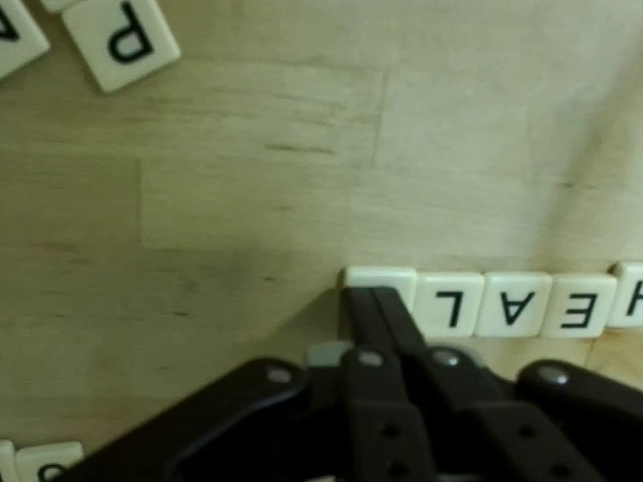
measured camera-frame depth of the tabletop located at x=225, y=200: 157 mm.
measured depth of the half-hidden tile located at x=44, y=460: 174 mm.
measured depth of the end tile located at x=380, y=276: 172 mm.
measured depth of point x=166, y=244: 159 mm.
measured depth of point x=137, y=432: 100 mm.
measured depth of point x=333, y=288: 173 mm.
